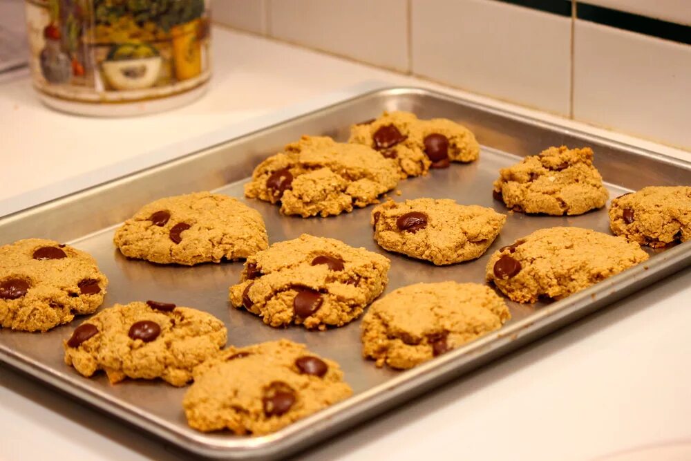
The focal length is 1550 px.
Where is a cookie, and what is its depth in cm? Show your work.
Location: (261, 388)
Edge pixels: (182, 401), (341, 374)
Size in the image = √((341 - 182)² + (401 - 374)²) = 161 px
Physical size ≈ 7.0 cm
Depth = focal length × physical size / size in the image = 1550 × 7.0 / 161 = 67.4 cm
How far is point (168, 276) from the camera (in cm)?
83.7
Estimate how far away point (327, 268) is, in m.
0.784
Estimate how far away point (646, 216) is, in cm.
82.3
